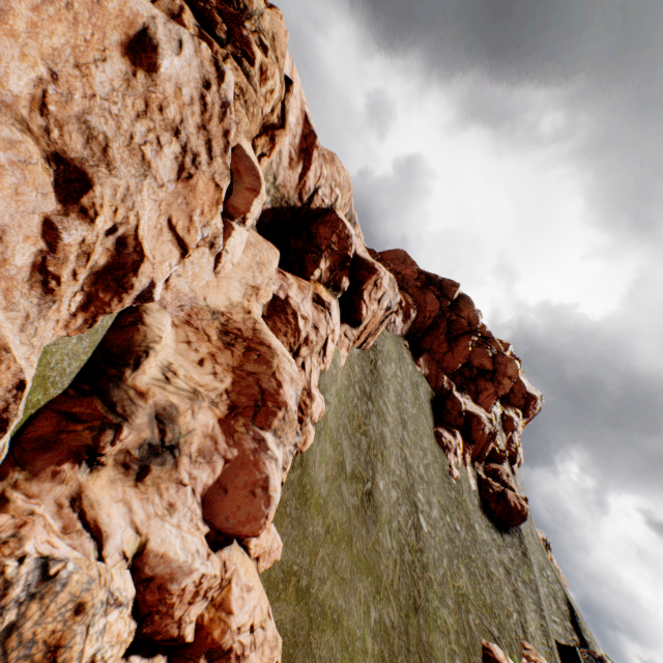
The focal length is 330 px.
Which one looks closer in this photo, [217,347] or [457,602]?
[217,347]

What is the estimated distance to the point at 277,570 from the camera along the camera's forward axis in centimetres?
1334

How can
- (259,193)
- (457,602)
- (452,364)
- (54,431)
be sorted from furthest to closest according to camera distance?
(452,364) > (457,602) > (259,193) > (54,431)

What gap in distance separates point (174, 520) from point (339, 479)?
1271 centimetres

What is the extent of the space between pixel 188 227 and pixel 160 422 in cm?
477

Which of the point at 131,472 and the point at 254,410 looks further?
the point at 254,410

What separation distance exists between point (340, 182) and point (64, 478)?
73.9 feet

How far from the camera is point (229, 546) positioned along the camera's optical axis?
30.4ft

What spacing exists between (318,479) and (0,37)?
17.8 meters

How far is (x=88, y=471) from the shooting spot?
22.8 ft

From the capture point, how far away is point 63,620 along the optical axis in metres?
5.50

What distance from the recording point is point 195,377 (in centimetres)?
970

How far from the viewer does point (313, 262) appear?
20.1 m

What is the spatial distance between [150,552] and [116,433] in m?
2.81

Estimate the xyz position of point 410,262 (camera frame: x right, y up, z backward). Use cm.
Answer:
(1552, 1349, -6494)

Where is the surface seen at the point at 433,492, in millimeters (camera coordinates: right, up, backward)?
(9869, -15580, -32062)

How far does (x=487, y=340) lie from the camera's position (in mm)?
59688

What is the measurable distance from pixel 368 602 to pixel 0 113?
77.1ft

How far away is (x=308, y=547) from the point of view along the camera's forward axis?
15.3 m

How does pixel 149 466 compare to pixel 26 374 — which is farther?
pixel 149 466

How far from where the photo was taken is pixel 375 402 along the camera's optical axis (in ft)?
88.5

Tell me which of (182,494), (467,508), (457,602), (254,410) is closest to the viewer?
(182,494)

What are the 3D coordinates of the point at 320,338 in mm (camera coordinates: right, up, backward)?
(-592, -367, -18047)
